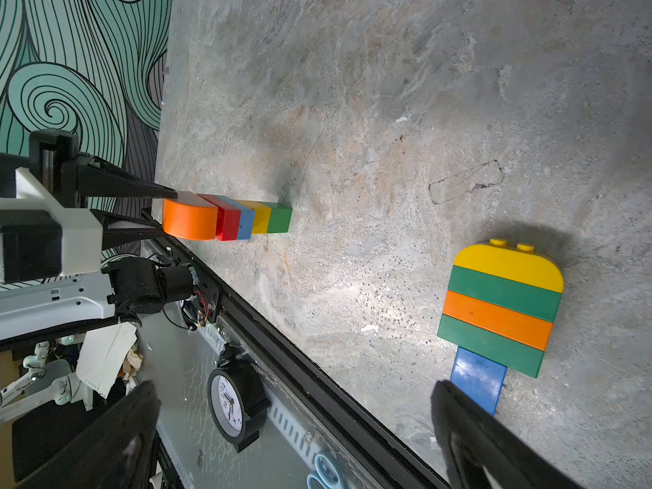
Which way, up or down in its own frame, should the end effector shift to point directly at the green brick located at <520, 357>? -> down
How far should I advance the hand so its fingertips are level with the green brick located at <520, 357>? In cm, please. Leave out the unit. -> 7.7
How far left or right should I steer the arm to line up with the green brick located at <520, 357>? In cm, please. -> 15.9 right
